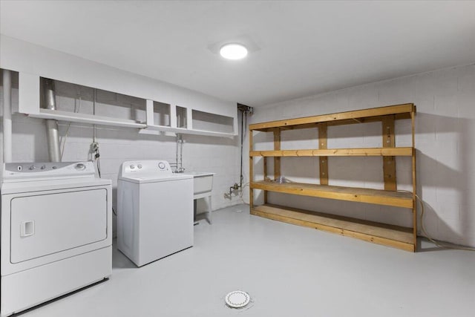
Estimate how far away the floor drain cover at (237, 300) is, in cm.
160.6
